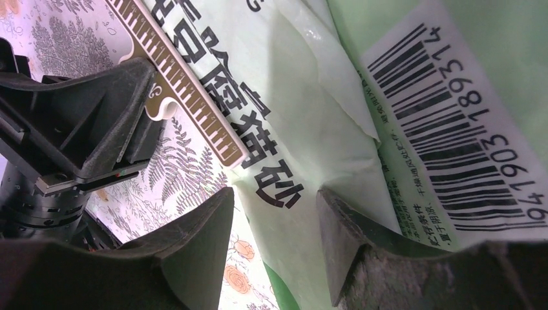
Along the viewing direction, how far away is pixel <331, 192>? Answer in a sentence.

The depth is 13.2 centimetres.

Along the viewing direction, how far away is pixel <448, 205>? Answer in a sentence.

The depth is 11.4 centimetres.

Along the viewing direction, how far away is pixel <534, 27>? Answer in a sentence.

The depth is 8.5 centimetres.

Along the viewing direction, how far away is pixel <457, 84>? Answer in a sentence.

The depth is 10.0 centimetres.

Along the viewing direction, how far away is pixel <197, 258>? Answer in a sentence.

The depth is 8.3 centimetres.

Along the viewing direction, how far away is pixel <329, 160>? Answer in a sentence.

The depth is 12.8 centimetres.

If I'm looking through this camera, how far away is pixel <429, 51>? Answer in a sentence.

It's roughly 10.1 centimetres from the lens.

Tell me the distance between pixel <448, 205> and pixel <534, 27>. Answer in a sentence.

I get 6.7 centimetres.

